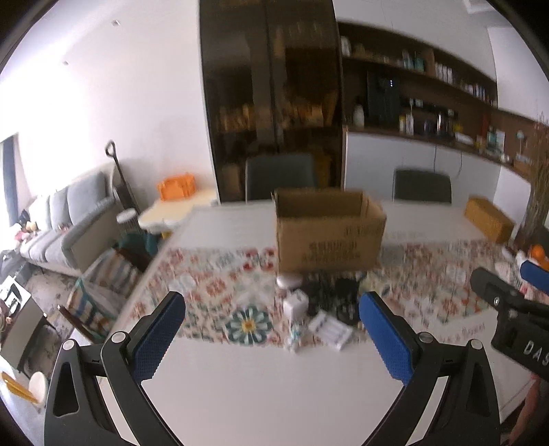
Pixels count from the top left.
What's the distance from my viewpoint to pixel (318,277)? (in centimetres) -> 47.5 centimetres
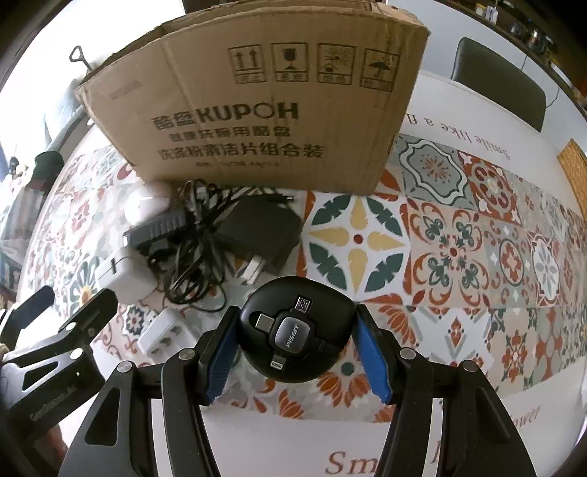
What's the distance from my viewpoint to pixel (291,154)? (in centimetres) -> 14.9 centimetres
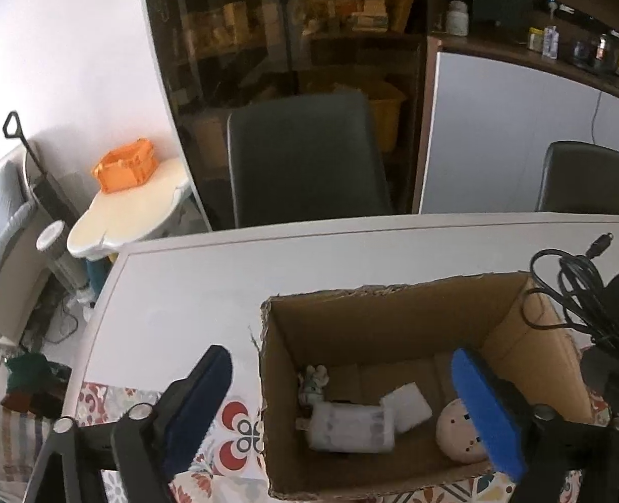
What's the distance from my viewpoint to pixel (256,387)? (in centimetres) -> 34.1 centimetres
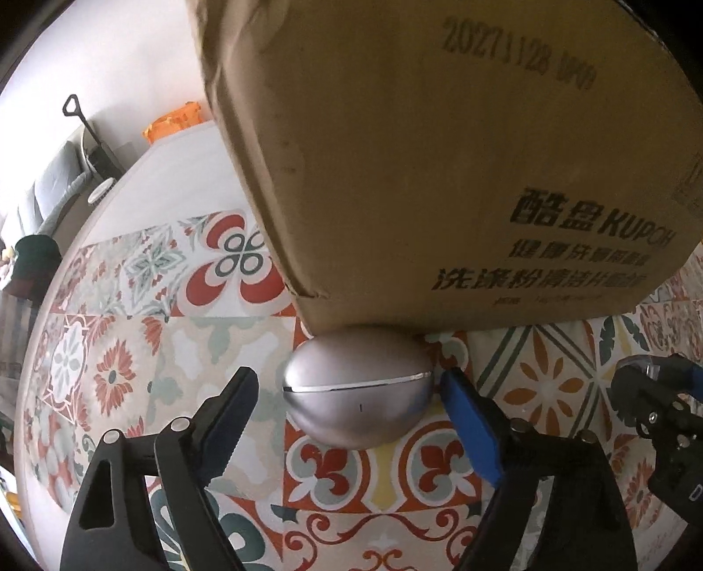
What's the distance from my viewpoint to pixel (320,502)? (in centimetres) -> 9.5 centimetres
